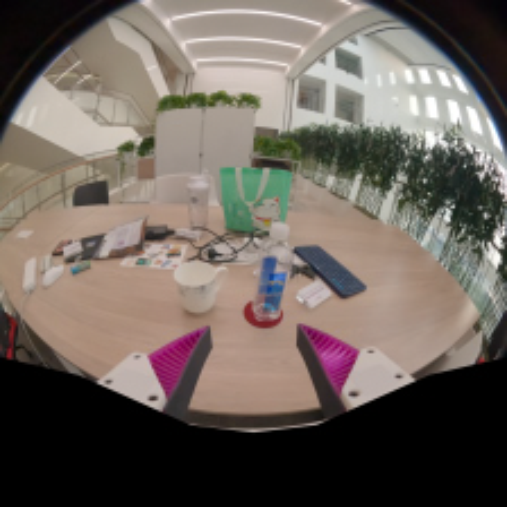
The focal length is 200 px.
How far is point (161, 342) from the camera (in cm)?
32.8
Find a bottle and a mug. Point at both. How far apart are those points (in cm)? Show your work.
Bottle: at (198, 186), depth ≈ 68.3 cm
Mug: at (202, 293), depth ≈ 37.1 cm
Difference in the image plane ≈ 33.9 cm
Depth difference = 68.3 - 37.1 = 31.2 cm
Straight-line distance = √(difference in the image plane² + depth difference²) = √(33.9² + 31.2²) = 46.1 cm
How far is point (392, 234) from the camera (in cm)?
106.4
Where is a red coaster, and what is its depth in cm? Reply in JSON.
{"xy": [247, 313], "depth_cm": 42.9}
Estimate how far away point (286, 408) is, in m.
0.242
